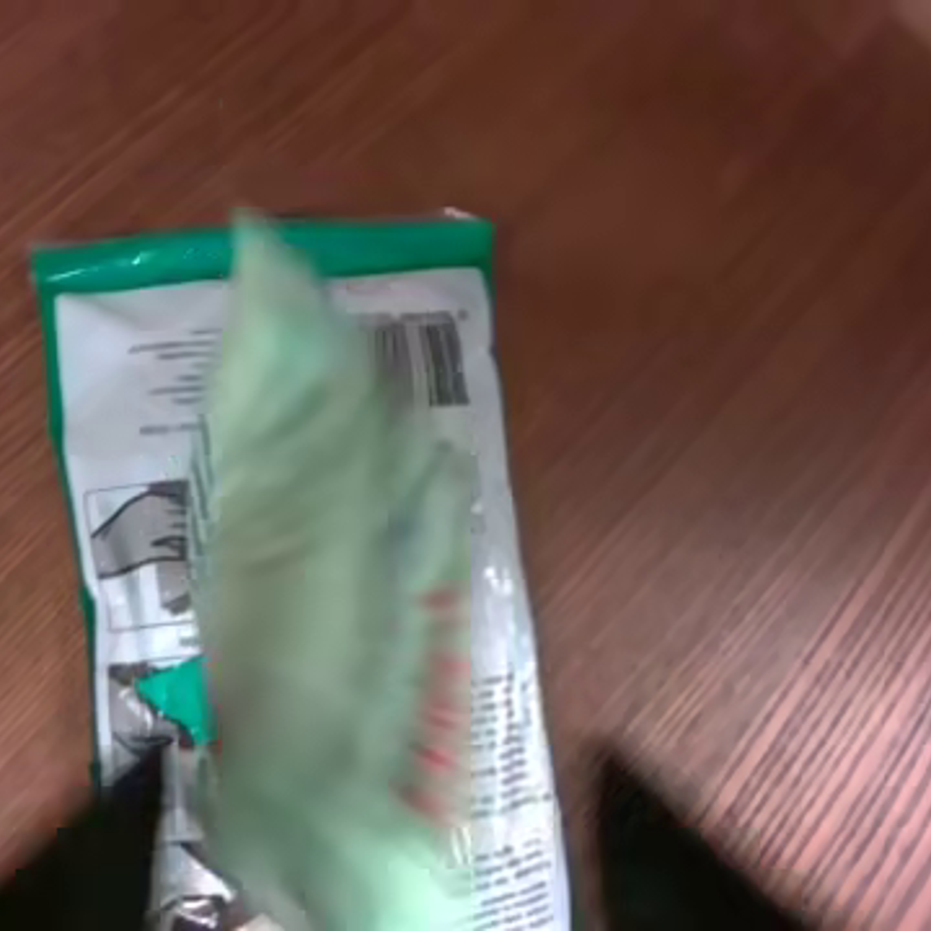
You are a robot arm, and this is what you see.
Find: distance between gripper tips and the pale green packet @ <332, 492>. (Unit: cm) Round it.
Answer:
The pale green packet @ <332, 492> sits 13 centimetres from the gripper's fingertips.
